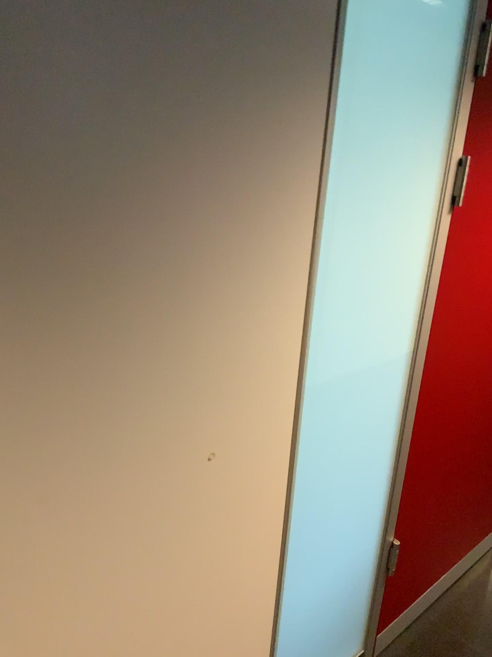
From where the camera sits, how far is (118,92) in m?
0.71

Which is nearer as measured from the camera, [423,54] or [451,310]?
[423,54]

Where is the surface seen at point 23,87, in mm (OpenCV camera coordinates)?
(-260, -274, 638)

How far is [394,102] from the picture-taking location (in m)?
1.13

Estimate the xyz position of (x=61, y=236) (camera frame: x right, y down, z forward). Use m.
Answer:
(-0.24, -0.11, 0.72)

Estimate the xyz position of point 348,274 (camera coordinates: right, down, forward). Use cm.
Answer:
(23, -10, 119)

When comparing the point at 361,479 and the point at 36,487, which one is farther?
the point at 361,479

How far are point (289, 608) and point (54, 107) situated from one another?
1270mm

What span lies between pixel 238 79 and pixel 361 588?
1.49 meters

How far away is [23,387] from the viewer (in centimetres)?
74

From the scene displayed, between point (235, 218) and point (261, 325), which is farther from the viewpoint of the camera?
point (261, 325)

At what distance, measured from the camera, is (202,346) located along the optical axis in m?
0.94

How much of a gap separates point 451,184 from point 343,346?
20.1 inches

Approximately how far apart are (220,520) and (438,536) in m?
1.23

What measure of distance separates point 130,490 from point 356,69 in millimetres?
862

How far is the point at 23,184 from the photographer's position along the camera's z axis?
665 millimetres

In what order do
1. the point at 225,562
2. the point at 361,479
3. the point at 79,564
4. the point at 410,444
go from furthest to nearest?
the point at 410,444 → the point at 361,479 → the point at 225,562 → the point at 79,564

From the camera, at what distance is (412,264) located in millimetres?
1353

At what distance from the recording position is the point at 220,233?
35.4 inches

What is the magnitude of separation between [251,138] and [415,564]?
1.65 meters

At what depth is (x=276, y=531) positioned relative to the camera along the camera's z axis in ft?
4.12

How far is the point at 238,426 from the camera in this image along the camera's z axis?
3.48 ft

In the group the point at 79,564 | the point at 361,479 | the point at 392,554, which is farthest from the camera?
the point at 392,554
